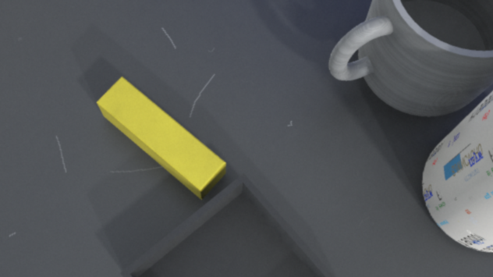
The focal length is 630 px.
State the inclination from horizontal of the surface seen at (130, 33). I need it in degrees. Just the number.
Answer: 0
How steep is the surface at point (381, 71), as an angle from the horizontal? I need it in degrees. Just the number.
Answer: 87
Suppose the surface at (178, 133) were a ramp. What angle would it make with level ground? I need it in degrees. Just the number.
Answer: 0
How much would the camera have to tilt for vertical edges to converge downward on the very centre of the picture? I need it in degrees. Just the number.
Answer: 19
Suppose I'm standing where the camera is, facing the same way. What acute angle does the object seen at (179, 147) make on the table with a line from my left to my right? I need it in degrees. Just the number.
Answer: 40
